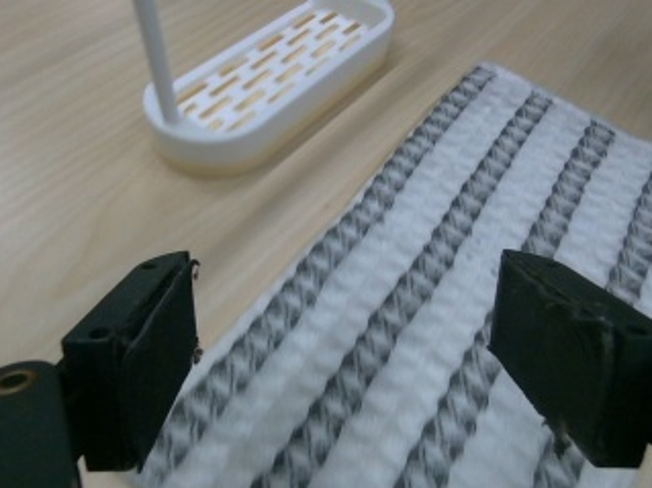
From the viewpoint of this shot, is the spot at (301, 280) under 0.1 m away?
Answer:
No
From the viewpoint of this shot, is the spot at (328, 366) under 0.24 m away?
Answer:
Yes
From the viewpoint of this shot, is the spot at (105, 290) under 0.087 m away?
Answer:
No
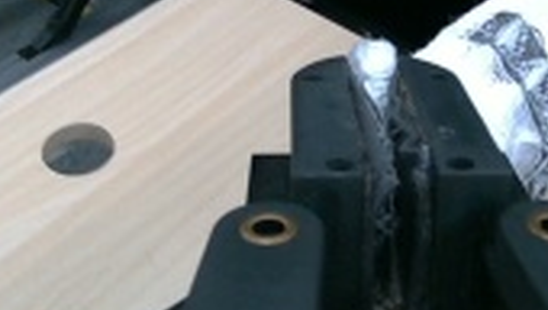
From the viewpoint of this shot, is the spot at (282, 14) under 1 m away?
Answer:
Yes
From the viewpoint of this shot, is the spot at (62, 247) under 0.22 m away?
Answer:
No
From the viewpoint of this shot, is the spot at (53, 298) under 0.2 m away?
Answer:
No
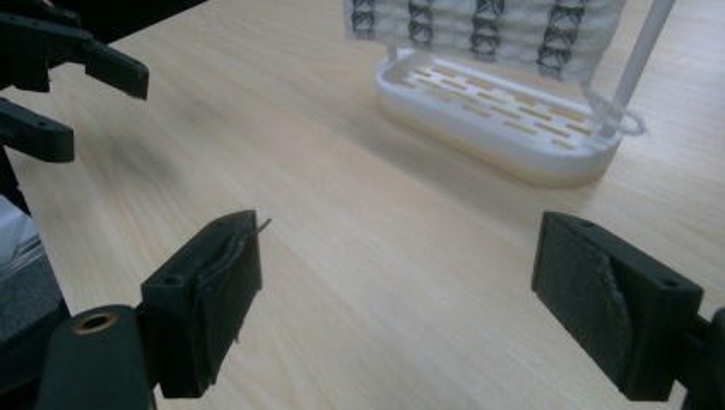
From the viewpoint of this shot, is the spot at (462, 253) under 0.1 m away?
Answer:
No
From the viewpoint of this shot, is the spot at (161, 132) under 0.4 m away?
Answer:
Yes
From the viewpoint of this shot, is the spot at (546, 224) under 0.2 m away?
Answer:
Yes
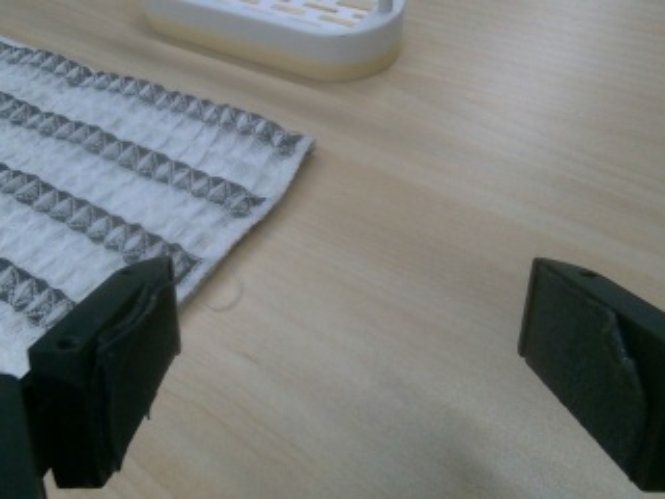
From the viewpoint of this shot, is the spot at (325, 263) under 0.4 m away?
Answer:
Yes
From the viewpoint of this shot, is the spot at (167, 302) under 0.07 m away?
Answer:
No
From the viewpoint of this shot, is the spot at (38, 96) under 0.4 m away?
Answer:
Yes
